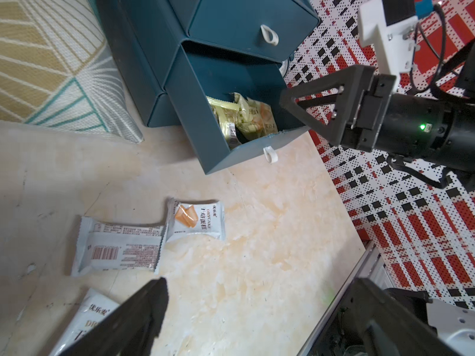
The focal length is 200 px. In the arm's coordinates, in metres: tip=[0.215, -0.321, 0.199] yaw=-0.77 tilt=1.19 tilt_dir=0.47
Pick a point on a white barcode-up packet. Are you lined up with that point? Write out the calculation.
White barcode-up packet: pixel (113, 246)
Going straight down, the gripper lands at: (148, 307)
Gap right in the picture ≈ -0.052 m
Gap up in the picture ≈ 0.049 m
Picture right, in the arm's axes = (cos(yaw), sin(yaw)) = (cos(-0.77), sin(-0.77)) = (0.718, -0.696)
Picture up, in the arm's axes = (-sin(yaw), cos(yaw)) = (0.696, 0.718)
Move = gap right · picture right + gap up · picture up = -0.052 · (0.718, -0.696) + 0.049 · (0.696, 0.718) = (-0.003, 0.071) m
New position = tip + move = (0.215, -0.321) + (-0.003, 0.071) = (0.212, -0.250) m
Length of the move = √((-0.003)² + 0.071²) = 0.071 m
Lined up (within 0.02 m)? 0.071 ≥ 0.02, so no
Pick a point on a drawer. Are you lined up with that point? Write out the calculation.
Drawer: pixel (212, 72)
Going straight down, the gripper lands at: (148, 307)
Gap right in the picture ≈ -0.013 m (measured in the arm's xy plane; from this camera angle, the point appears right of the landing spot)
Gap up in the picture ≈ 0.288 m
Picture right, in the arm's axes = (cos(yaw), sin(yaw)) = (cos(-0.77), sin(-0.77)) = (0.718, -0.696)
Picture up, in the arm's axes = (-sin(yaw), cos(yaw)) = (0.696, 0.718)
Move = gap right · picture right + gap up · picture up = -0.013 · (0.718, -0.696) + 0.288 · (0.696, 0.718) = (0.191, 0.216) m
New position = tip + move = (0.215, -0.321) + (0.191, 0.216) = (0.406, -0.105) m
Length of the move = √(0.191² + 0.216²) = 0.288 m
Lined up (within 0.02 m)? 0.288 ≥ 0.02, so no
